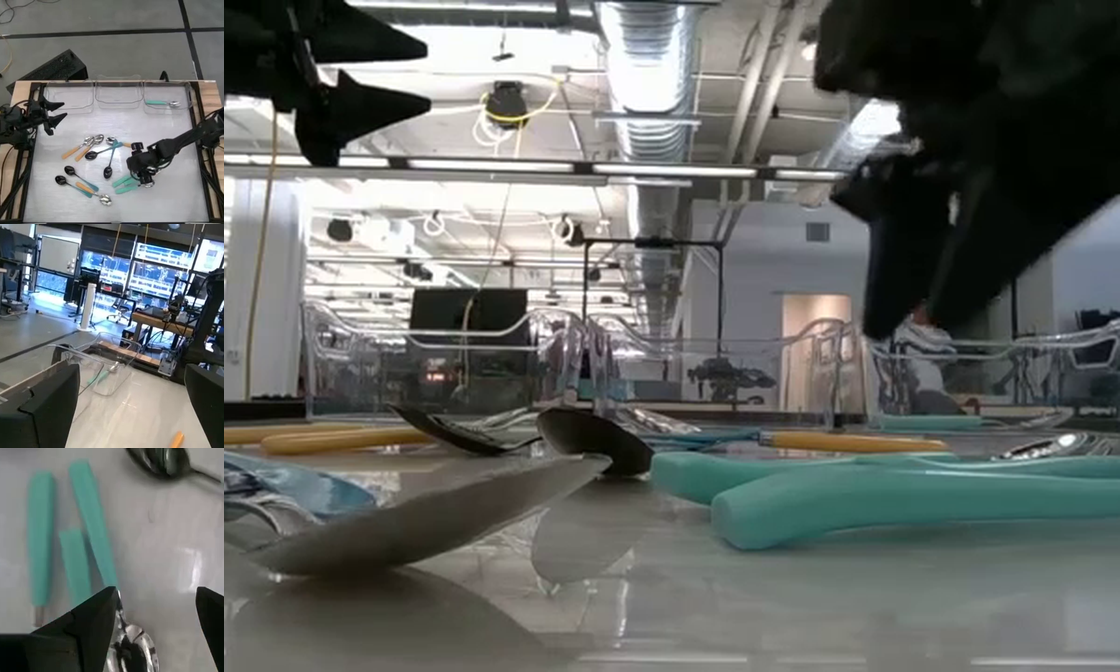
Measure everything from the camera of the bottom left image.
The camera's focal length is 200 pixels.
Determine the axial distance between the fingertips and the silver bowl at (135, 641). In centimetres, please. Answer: 3 centimetres.
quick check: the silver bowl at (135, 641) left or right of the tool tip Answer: Left.
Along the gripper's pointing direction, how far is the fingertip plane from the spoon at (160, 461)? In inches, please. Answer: 4 inches.
